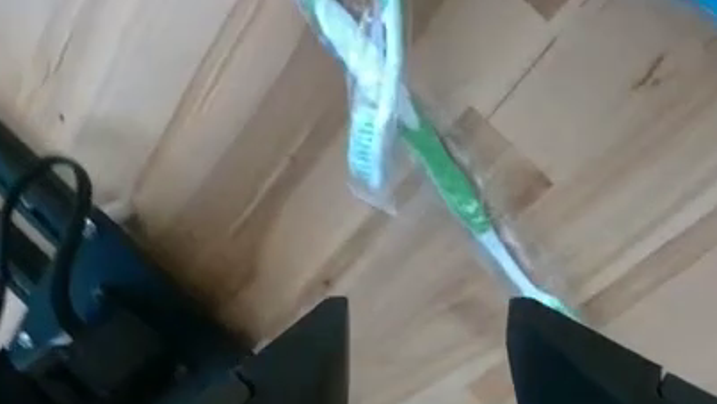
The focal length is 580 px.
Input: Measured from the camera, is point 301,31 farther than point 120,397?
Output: nope
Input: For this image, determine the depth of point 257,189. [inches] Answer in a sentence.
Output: From the lens, point 257,189 is about 11 inches away.
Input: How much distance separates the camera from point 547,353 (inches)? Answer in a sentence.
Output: Seen from the camera, point 547,353 lies at a depth of 3 inches.
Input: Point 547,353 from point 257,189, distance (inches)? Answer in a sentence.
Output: The actual distance between point 547,353 and point 257,189 is close to 8 inches.
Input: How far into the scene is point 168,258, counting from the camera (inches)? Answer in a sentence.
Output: The distance between the lens and point 168,258 is 12 inches.
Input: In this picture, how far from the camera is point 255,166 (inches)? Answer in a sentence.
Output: The distance between the lens and point 255,166 is 10 inches.
